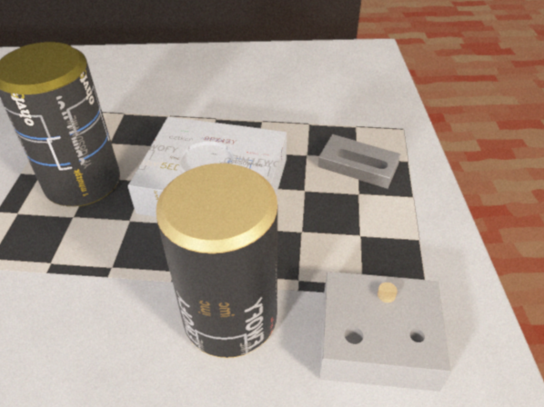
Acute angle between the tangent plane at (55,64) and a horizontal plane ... 0°
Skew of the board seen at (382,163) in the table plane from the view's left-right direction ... 25°
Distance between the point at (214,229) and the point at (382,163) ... 24.5 cm
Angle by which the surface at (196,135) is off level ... 0°
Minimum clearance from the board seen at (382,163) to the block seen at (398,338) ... 11.6 cm
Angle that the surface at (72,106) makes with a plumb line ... 0°
